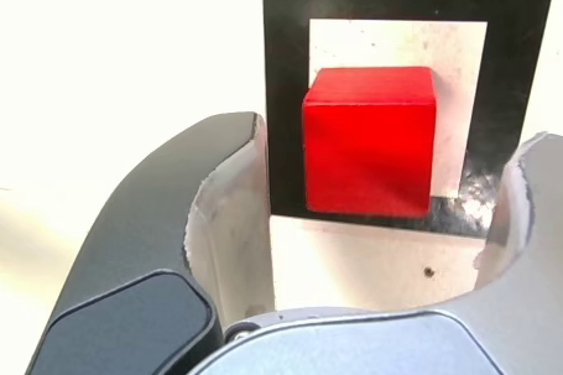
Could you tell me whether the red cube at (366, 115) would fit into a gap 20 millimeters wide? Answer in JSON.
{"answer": false}
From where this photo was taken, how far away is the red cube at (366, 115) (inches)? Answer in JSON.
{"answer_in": 5.9}
